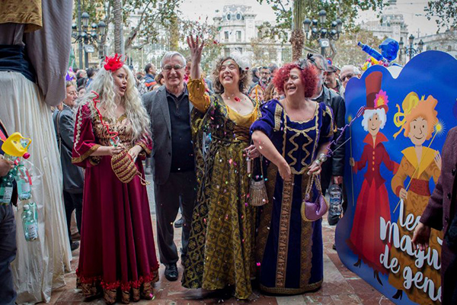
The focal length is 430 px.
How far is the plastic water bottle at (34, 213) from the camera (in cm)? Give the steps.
Endpoints: (31, 202), (37, 222)
Actual size ≈ 15.5 cm
Size in the image = √((37 − 31)² + (222 − 202)²) = 21 px
Distance = focal length × actual size ÷ size in the image = 430 × 15.5 ÷ 21 = 317.4 cm
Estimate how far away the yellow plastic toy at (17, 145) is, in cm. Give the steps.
Endpoints: (0, 146), (29, 146)
Actual size ≈ 18.3 cm
Size in the image = 29 − 0 = 29 px
Distance = focal length × actual size ÷ size in the image = 430 × 18.3 ÷ 29 = 271.3 cm
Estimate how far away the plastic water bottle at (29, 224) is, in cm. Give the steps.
Endpoints: (28, 202), (30, 241)
Actual size ≈ 27.9 cm
Size in the image = √((30 − 28)² + (241 − 202)²) = 39 px
Distance = focal length × actual size ÷ size in the image = 430 × 27.9 ÷ 39 = 307.6 cm
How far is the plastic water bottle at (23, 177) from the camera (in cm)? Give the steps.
Endpoints: (20, 160), (25, 200)
Actual size ≈ 28.3 cm
Size in the image = √((25 − 20)² + (200 − 160)²) = 40 px
Distance = focal length × actual size ÷ size in the image = 430 × 28.3 ÷ 40 = 304.2 cm
